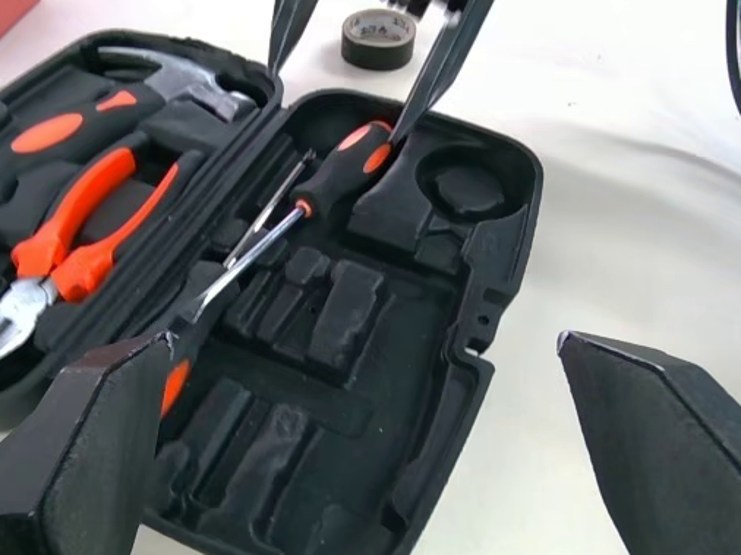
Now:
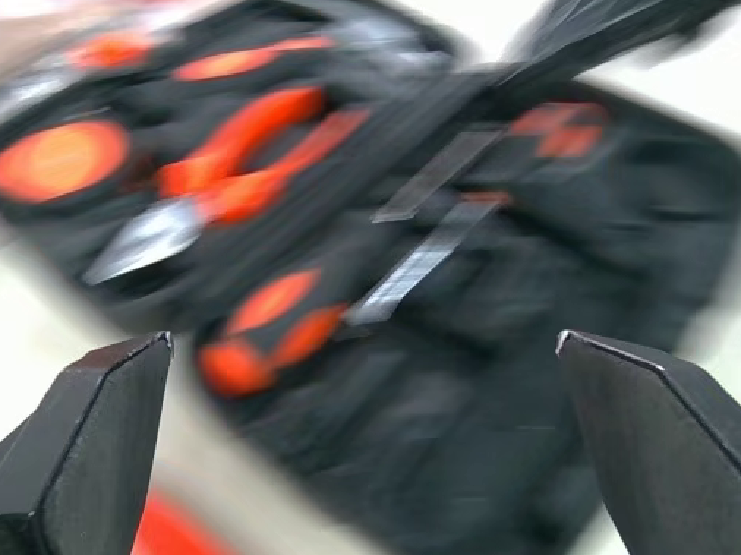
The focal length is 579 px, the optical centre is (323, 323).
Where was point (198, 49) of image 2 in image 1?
[19, 118]
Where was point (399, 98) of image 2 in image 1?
[223, 142]
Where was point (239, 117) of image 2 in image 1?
[72, 186]
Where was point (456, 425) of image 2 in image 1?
[312, 446]
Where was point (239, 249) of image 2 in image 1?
[90, 322]
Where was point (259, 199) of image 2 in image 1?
[104, 268]
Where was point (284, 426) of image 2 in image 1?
[158, 485]
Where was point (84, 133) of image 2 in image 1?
out of view
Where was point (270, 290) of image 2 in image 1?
hidden
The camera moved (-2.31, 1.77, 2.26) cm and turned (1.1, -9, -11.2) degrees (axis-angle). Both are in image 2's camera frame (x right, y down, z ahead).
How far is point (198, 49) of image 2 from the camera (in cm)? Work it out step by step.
Match in image 1: (19, 118)
Lens distortion: small
Corrected for the turn = (19, 118) rotated by (-1.1, 9, 11.2) degrees = (168, 99)
Parallax in y = 99 − 49 = 50 px
Pixels from centre = 99 − 323 = -224 px
Depth = (focal length × move down − pixels from centre × move ahead) ÷ parallax = (579 × 1.77 − (-224) × 2.26) ÷ 50 = (1024.83 − (-506.24)) ÷ 50 = 1531.07 ÷ 50 = 30.6 cm
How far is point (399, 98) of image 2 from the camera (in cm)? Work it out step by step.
Match in image 1: (223, 142)
Lens distortion: small
Corrected for the turn = (223, 142) rotated by (-1.1, 9, 11.2) degrees = (350, 149)
Parallax in y = 149 − 98 = 51 px
Pixels from centre = 149 − 323 = -174 px
Depth = (focal length × move down − pixels from centre × move ahead) ÷ parallax = (579 × 1.77 − (-174) × 2.26) ÷ 51 = (1024.83 − (-393.24)) ÷ 51 = 1418.07 ÷ 51 = 27.8 cm
